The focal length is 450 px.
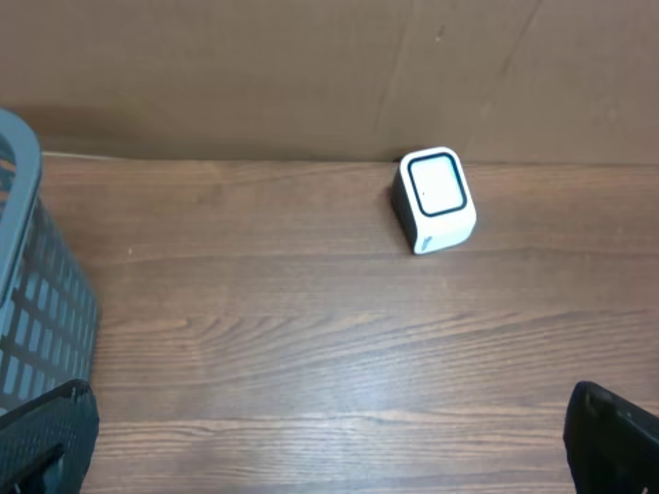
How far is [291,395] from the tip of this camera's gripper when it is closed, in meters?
0.465

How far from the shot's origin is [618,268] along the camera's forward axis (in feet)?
2.170

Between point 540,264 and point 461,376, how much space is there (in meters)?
0.217

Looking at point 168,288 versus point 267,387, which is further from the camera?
point 168,288

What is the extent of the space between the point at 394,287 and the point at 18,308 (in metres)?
0.429

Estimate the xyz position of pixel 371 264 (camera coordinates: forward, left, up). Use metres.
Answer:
(0.628, -0.058, -0.024)

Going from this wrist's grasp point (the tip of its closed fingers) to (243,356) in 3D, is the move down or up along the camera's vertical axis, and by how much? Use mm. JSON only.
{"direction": "down", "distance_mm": 101}

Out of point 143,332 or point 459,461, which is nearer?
point 459,461

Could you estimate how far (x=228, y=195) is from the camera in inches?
25.97

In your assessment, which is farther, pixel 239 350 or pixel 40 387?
pixel 239 350

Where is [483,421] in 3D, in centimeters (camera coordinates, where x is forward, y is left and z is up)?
(54.1, -18.8, -21.3)

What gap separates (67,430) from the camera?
3.38 inches

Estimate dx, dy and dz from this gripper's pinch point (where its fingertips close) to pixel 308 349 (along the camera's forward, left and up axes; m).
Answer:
(0.468, 0.026, -0.095)

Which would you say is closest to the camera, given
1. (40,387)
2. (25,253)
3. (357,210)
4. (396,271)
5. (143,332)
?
(25,253)

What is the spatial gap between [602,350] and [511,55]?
0.406 metres

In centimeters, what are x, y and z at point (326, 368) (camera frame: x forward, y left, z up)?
(55.4, 0.5, -15.1)

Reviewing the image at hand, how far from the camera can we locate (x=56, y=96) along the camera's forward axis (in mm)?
585

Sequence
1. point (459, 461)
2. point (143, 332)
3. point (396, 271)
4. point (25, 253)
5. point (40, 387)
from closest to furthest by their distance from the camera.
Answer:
point (25, 253), point (40, 387), point (459, 461), point (143, 332), point (396, 271)

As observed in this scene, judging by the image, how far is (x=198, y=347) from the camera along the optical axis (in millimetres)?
552

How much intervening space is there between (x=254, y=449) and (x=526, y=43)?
1.893 feet

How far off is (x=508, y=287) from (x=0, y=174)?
1.996ft

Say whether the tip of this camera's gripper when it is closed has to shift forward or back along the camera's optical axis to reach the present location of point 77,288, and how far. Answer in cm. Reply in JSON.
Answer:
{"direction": "forward", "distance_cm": 36.8}

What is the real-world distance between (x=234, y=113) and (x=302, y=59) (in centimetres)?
13.1

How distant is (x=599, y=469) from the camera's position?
0.081m

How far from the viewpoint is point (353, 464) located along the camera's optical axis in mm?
506

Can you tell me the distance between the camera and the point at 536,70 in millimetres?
575

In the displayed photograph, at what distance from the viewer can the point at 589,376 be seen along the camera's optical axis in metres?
0.579
